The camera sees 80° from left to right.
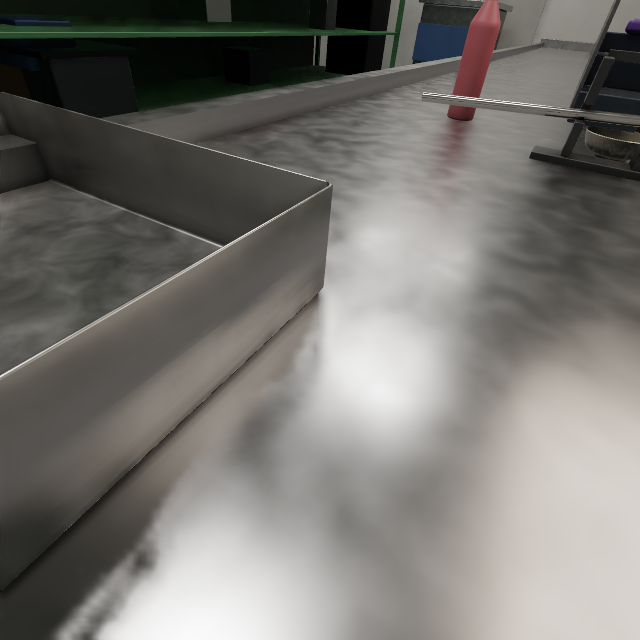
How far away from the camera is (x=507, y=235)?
0.479 metres

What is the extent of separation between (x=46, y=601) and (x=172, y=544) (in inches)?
2.05

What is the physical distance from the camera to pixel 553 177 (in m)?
0.679

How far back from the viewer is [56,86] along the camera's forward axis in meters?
2.094

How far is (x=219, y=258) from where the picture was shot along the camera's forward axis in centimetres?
20.6

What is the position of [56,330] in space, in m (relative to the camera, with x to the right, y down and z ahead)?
(-0.199, 0.008, 0.285)

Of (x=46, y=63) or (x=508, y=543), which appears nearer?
(x=508, y=543)

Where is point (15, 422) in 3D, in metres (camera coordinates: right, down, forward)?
(-0.112, 0.038, 0.139)

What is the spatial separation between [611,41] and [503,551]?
1.246 meters

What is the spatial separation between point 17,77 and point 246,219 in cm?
285.5

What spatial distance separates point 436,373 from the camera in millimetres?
284

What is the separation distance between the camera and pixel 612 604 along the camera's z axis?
0.177 meters

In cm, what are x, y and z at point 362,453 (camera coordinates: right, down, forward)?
(2.6, 8.1, 22.8)

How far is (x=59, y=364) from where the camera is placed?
0.146m

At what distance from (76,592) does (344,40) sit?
611.0 cm

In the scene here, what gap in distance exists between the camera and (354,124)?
88.8 cm

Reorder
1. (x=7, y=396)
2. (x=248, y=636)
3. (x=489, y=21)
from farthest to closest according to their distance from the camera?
1. (x=489, y=21)
2. (x=248, y=636)
3. (x=7, y=396)

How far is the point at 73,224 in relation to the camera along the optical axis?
1.355 feet

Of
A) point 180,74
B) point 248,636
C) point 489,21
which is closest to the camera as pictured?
point 248,636

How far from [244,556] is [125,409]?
92 mm

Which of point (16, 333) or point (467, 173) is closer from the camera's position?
point (16, 333)

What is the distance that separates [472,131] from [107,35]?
217.1cm

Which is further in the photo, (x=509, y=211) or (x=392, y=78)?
(x=392, y=78)
